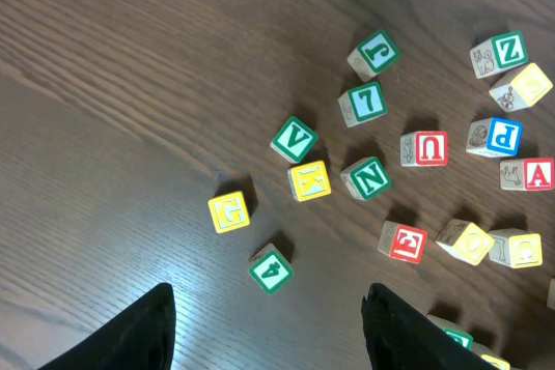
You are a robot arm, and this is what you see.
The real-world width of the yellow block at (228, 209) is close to three centimetres.
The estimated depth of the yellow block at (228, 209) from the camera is twenty-nine centimetres.
